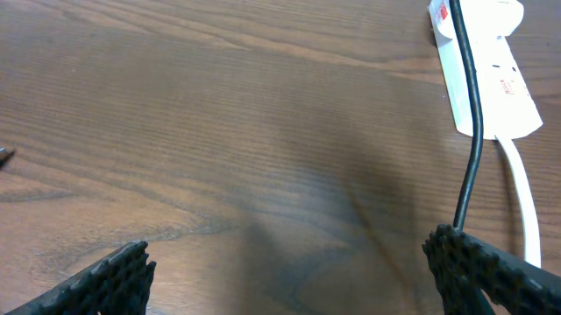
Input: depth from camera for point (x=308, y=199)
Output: Approximately 204 millimeters
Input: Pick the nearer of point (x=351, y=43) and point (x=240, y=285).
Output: Point (x=240, y=285)
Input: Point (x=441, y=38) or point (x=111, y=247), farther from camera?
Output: Point (x=441, y=38)
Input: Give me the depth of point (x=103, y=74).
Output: Approximately 254 millimeters
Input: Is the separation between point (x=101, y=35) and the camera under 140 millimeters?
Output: No
